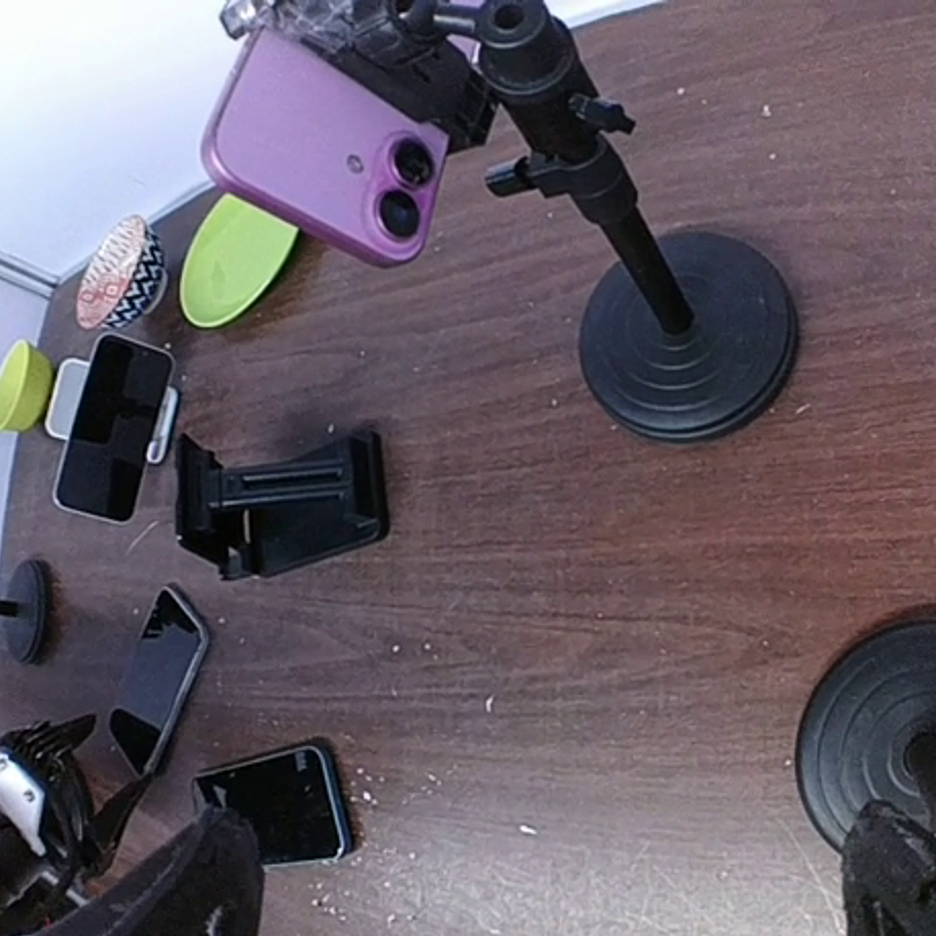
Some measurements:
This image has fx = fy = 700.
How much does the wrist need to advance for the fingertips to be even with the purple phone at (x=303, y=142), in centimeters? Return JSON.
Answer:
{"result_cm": 11.5}
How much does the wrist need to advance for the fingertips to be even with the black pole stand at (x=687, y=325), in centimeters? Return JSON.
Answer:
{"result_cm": 25.9}
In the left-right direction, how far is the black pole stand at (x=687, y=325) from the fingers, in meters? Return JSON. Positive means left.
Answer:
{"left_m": -0.068}
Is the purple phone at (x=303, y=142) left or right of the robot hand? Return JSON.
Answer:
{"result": "left"}
